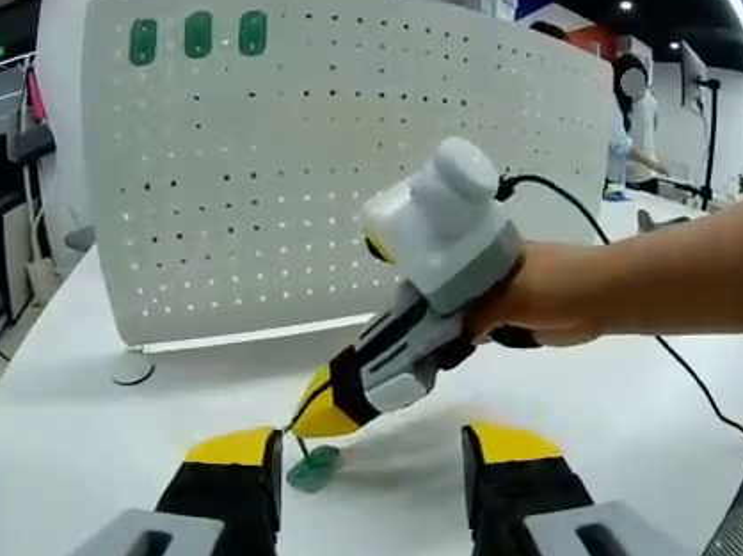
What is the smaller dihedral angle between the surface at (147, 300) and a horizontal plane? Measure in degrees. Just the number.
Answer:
90
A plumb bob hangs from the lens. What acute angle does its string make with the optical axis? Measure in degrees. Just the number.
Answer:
65
